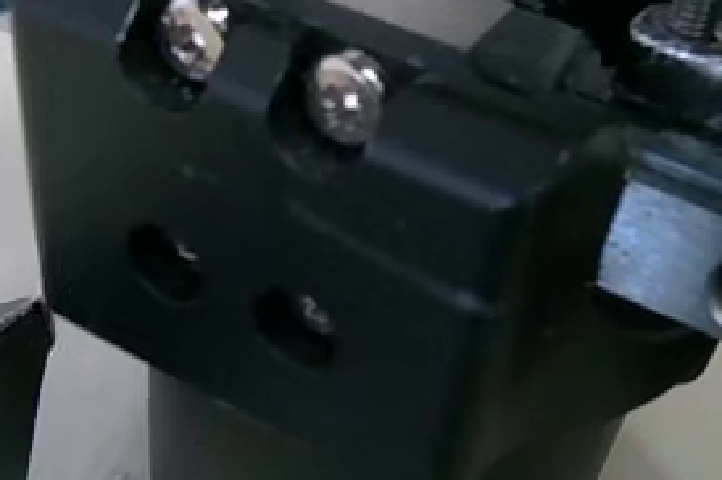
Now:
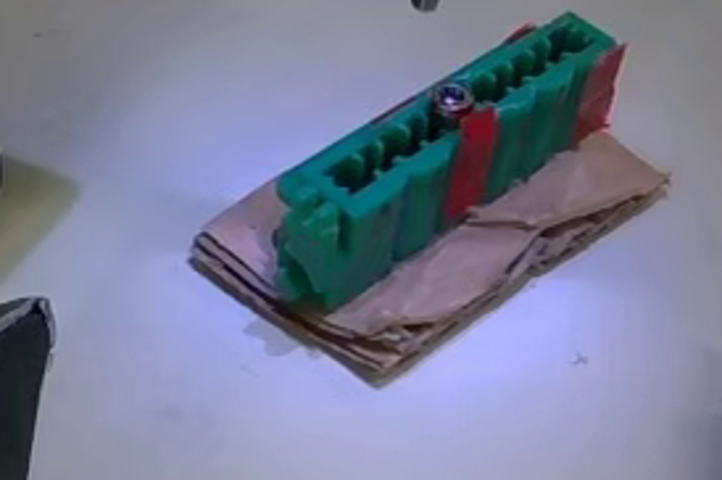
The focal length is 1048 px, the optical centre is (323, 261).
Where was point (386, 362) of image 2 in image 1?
out of view
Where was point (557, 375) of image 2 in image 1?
out of view
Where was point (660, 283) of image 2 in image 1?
out of view
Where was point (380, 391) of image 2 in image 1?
out of view
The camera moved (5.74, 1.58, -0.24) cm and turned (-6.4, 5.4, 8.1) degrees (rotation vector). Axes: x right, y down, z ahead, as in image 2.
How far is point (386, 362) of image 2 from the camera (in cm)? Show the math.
Match in image 1: out of view, so can't triangulate
Depth ≈ 10.6 cm
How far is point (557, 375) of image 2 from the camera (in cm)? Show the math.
Match in image 1: out of view, so can't triangulate
Depth ≈ 10.8 cm
